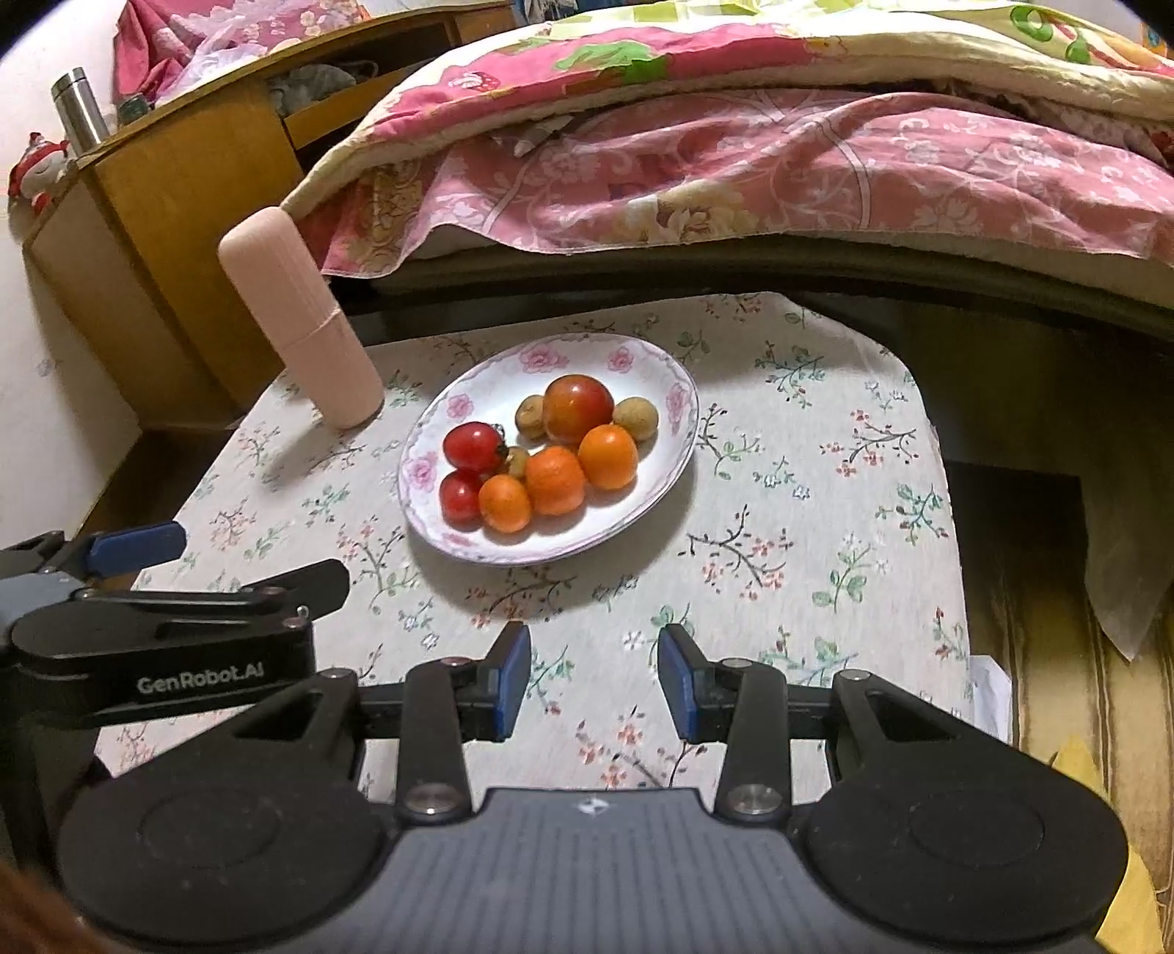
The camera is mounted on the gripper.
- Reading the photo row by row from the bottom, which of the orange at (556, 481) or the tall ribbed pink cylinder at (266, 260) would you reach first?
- the orange
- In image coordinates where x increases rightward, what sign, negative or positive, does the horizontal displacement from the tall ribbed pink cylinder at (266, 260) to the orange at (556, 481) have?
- positive
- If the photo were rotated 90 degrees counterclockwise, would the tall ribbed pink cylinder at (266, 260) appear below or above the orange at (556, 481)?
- below
